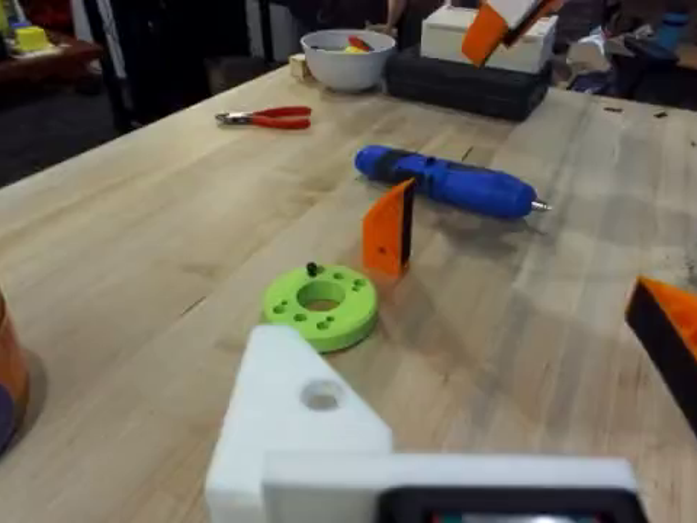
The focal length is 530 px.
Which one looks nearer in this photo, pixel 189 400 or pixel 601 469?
pixel 601 469

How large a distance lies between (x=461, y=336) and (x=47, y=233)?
1.333 ft

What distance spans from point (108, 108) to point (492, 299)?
351.3cm

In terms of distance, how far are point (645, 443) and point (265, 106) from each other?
68.3 centimetres

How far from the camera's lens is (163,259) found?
494 mm

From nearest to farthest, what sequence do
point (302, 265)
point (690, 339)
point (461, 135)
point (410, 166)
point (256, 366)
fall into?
1. point (256, 366)
2. point (690, 339)
3. point (302, 265)
4. point (410, 166)
5. point (461, 135)

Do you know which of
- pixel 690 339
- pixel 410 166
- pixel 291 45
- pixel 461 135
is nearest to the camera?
pixel 690 339

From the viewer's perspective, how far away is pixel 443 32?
80.5 cm

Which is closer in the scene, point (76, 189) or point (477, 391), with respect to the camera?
point (477, 391)

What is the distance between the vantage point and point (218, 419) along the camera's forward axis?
0.349 m

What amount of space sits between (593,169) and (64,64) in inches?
53.90

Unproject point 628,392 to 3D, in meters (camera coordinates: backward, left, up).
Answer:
(-0.356, -0.196, -0.092)

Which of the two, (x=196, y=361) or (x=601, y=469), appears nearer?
(x=601, y=469)

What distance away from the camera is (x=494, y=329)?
41.1 cm

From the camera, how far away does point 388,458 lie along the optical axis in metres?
0.104

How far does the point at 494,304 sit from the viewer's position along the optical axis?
1.428ft

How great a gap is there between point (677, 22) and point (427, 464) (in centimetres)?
199.8

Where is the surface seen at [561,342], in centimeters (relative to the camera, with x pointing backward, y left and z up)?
(-39.9, -16.5, -6.3)

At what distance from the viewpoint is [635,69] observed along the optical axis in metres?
1.544

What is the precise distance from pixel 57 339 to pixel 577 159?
604 mm

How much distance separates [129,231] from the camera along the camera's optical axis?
534 millimetres

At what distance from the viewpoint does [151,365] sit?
15.29 inches

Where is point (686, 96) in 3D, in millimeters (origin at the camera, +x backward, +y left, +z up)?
(-1448, -964, 471)
